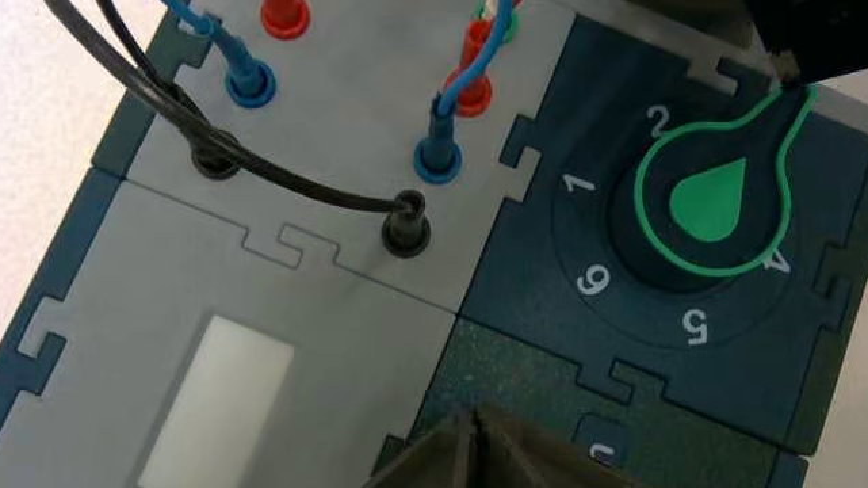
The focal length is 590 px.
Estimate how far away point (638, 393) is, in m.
0.17
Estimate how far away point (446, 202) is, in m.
0.17
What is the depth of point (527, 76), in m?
0.17
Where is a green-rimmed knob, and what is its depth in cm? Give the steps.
Position in the image: (700, 224)
Edge pixels: (697, 122), (751, 269)
Apparent span = sqrt((751 - 697)^2 + (269 - 122)^2) = 157 px
True span: about 4.1 cm
Distance from the camera = focal length * true span / apparent span = 590 * 4.1 / 157 = 15.4 cm
